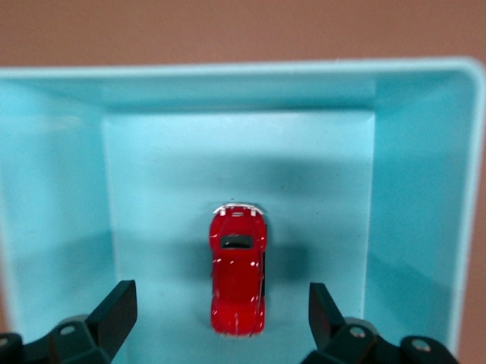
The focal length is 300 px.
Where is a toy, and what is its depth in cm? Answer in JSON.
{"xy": [238, 227], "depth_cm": 21.9}
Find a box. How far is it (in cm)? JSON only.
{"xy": [357, 155], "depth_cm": 23.8}
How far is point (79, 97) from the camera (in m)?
0.194
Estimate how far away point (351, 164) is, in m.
0.239
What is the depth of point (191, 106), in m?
0.232
